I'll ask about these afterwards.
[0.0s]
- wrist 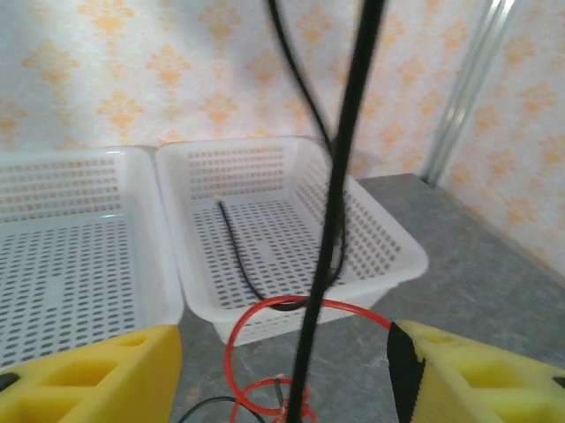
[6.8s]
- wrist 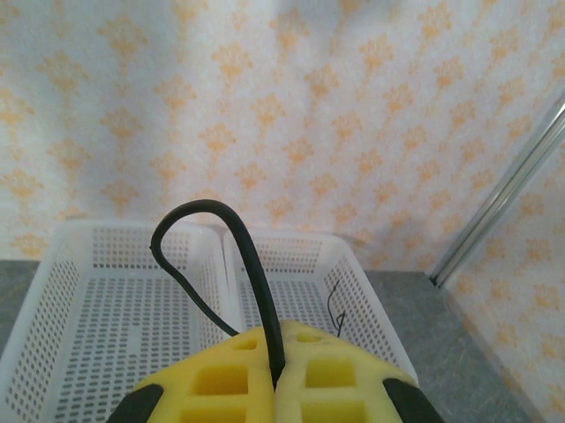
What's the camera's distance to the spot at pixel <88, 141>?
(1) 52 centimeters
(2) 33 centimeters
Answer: 1
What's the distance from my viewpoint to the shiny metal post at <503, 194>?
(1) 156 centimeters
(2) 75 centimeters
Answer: 2
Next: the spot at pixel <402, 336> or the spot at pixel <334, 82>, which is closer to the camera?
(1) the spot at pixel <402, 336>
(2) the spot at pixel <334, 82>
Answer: 2
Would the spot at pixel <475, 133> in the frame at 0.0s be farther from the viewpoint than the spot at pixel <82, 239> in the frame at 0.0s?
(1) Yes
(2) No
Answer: 1
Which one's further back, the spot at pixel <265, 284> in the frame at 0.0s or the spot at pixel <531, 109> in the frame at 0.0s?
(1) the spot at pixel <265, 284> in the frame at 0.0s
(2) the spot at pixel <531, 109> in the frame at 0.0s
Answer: 2
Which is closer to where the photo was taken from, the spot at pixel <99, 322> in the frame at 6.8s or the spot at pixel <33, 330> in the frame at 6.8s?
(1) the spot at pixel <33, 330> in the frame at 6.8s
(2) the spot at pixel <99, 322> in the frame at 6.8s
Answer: 1
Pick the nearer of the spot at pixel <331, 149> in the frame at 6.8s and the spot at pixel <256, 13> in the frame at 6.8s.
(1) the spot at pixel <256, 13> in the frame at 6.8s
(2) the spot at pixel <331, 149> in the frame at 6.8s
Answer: 1
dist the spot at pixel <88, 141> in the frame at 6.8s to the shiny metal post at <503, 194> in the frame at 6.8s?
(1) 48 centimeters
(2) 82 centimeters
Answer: 2
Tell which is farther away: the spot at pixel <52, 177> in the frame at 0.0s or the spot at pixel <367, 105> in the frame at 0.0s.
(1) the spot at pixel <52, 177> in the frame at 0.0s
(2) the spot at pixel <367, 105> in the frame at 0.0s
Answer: 2
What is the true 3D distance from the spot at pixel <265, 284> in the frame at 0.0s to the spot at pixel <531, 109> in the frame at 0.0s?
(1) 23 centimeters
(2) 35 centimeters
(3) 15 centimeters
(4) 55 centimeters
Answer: 4
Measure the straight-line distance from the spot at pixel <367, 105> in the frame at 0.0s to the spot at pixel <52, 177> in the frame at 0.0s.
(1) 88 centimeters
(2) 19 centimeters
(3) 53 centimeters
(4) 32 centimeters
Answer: 3
